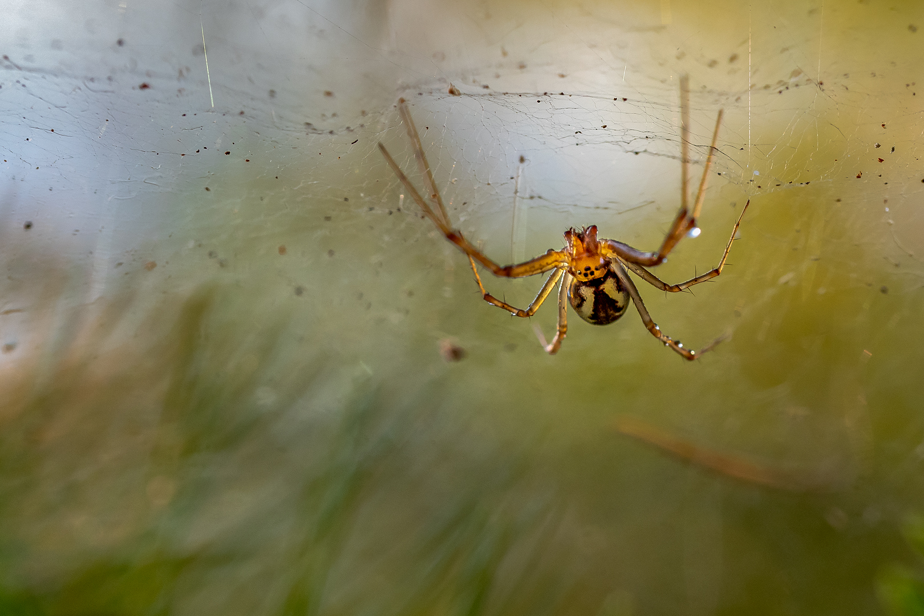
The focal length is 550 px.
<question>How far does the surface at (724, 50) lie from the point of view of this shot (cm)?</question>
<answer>2.8 centimetres</answer>
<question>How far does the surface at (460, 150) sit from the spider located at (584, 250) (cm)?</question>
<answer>0.9 centimetres</answer>
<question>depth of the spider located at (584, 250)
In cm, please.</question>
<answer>2.8 centimetres</answer>
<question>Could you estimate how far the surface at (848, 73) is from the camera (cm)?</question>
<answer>2.6 centimetres</answer>
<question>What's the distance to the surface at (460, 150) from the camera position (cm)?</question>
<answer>3.0 centimetres</answer>
